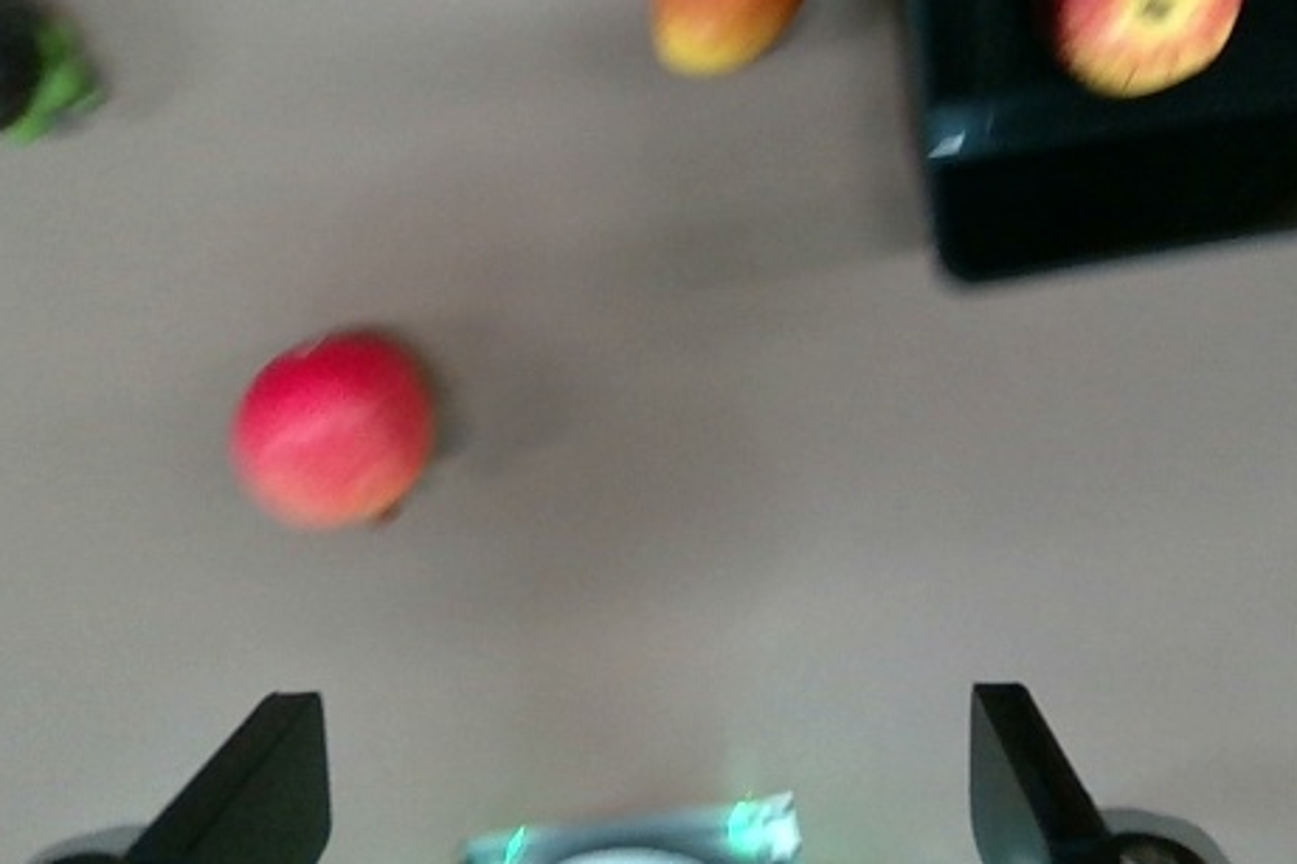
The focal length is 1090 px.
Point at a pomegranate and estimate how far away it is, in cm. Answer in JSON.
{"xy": [336, 429], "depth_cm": 43.5}
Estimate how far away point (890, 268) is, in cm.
47.8
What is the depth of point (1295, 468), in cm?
53.1
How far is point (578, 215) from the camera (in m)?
0.462
